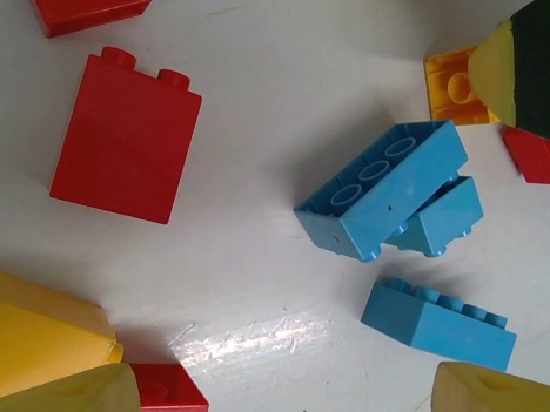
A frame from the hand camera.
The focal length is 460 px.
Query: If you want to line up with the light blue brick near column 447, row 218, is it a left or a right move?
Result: right
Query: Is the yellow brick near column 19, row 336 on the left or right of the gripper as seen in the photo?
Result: left
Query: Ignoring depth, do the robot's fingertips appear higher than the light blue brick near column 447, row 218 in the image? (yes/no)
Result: no
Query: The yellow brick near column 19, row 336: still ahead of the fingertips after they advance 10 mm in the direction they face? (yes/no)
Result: yes
